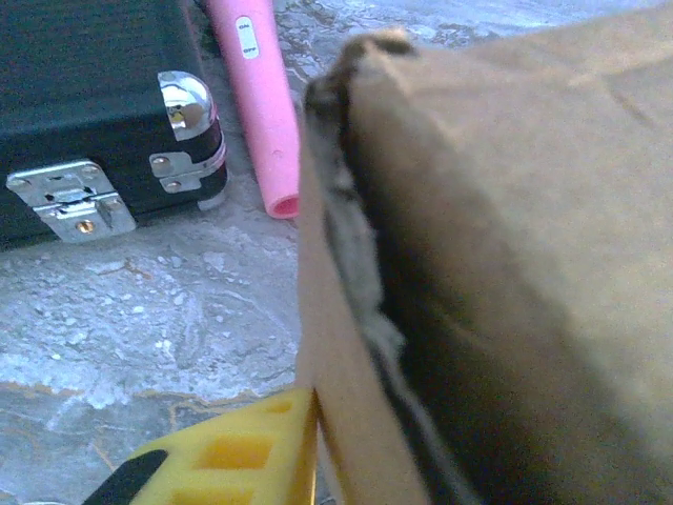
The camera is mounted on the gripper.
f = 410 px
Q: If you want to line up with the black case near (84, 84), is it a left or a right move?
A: Pretty sure it's left.
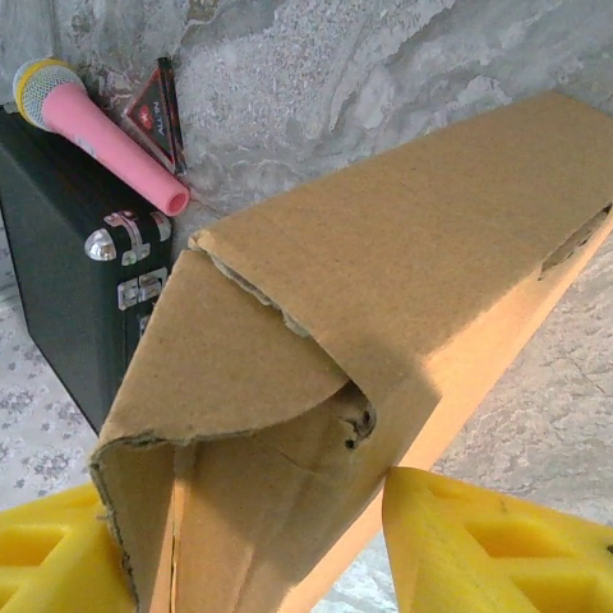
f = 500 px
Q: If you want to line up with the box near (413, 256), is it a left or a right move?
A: Pretty sure it's right.
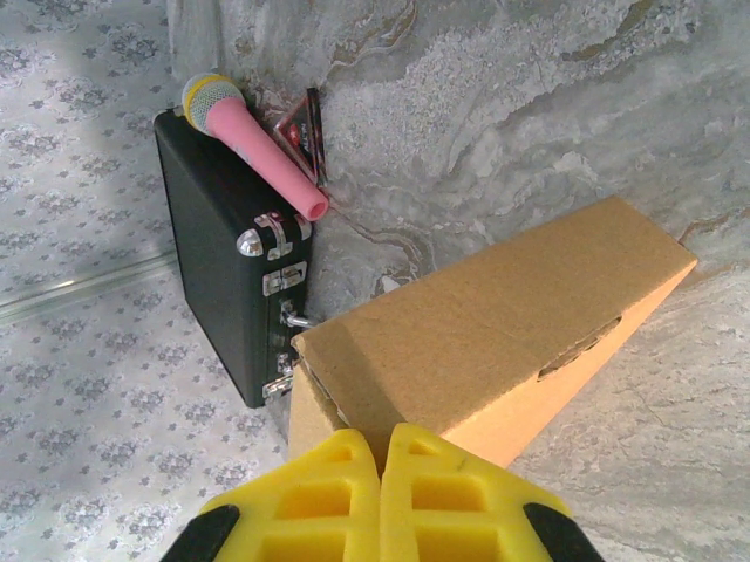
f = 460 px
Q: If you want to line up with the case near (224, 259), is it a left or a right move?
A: Pretty sure it's left.
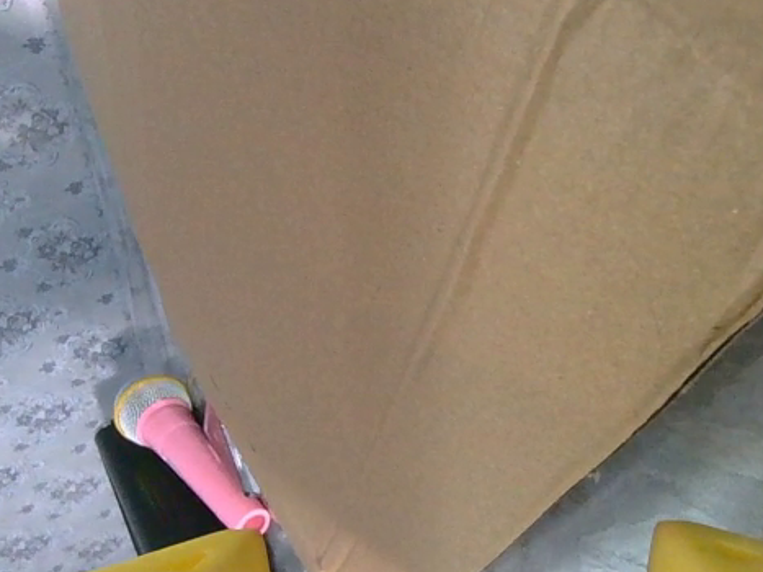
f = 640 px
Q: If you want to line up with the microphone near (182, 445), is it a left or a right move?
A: Pretty sure it's left.
